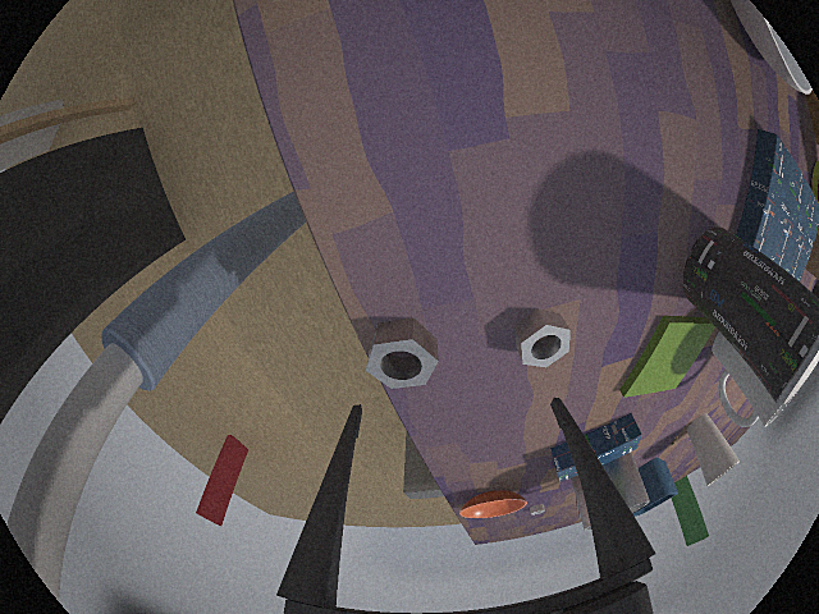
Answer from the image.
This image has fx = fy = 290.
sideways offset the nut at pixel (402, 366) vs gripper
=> 3.0 centimetres to the left
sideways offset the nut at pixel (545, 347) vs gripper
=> 6.4 centimetres to the right
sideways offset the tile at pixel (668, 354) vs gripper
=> 20.1 centimetres to the right
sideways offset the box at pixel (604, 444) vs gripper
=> 18.4 centimetres to the right
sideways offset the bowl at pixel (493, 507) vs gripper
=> 10.7 centimetres to the right
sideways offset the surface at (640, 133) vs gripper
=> 10.0 centimetres to the right
